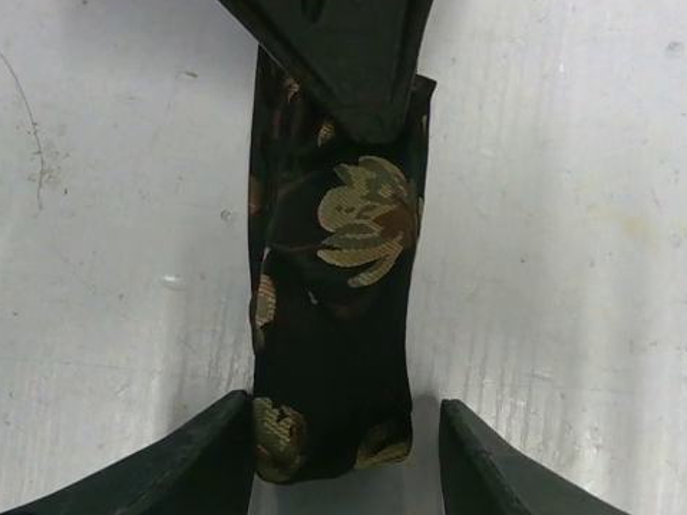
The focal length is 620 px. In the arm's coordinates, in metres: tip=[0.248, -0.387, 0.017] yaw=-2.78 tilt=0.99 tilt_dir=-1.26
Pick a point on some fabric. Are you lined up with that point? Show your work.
Fabric: at (333, 187)
Spot straight below the gripper: (345, 409)
Gap right in the image ≈ -0.004 m
Gap up in the image ≈ 0.045 m
Image right, in the arm's axes = (cos(yaw), sin(yaw)) = (cos(-2.78), sin(-2.78)) = (-0.935, -0.354)
Image up, in the arm's axes = (-sin(yaw), cos(yaw)) = (0.354, -0.935)
Move = gap right × image right + gap up × image up = -0.004 × (-0.935, -0.354) + 0.045 × (0.354, -0.935) = (0.020, -0.041) m
Target = tip + move = (0.248, -0.387) + (0.020, -0.041) = (0.268, -0.428) m
Length of the move = √(0.020² + (-0.041)²) = 0.046 m
Lined up (within 0.02 m)? 0.046 ≥ 0.02, so no
